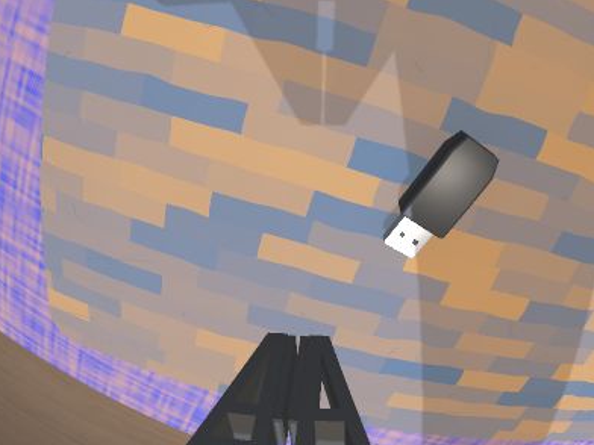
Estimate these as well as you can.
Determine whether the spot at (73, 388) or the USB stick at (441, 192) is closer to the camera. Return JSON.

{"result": "USB stick at (441, 192)"}

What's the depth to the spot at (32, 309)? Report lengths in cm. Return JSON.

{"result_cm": 18.9}

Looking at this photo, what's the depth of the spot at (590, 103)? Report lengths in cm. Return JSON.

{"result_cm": 11.4}

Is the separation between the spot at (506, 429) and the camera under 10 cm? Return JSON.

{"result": false}

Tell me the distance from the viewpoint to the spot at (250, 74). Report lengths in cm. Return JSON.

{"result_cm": 12.5}

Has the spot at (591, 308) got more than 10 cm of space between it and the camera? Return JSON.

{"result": true}

